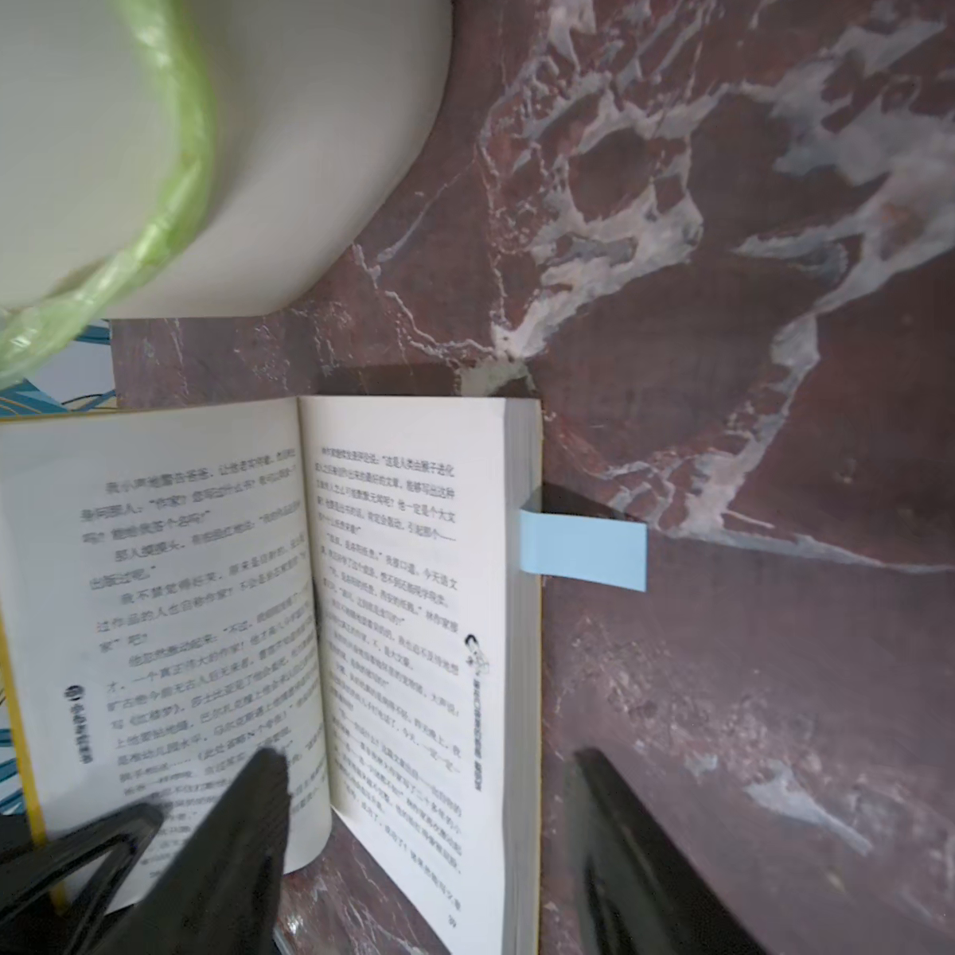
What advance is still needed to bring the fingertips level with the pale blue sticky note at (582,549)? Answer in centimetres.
~8 cm.
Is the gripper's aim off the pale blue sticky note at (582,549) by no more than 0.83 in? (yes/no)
No.
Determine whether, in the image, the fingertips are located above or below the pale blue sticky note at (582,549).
Below.
